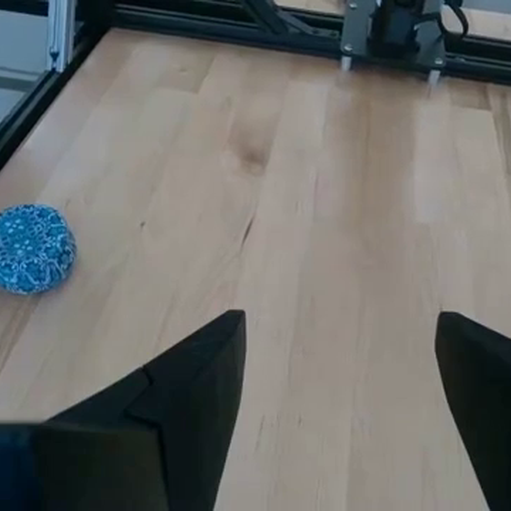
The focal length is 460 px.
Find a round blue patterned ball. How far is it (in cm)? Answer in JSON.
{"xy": [23, 247], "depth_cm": 31.6}
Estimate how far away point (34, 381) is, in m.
0.302
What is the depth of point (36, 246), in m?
0.318
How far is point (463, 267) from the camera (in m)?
0.389
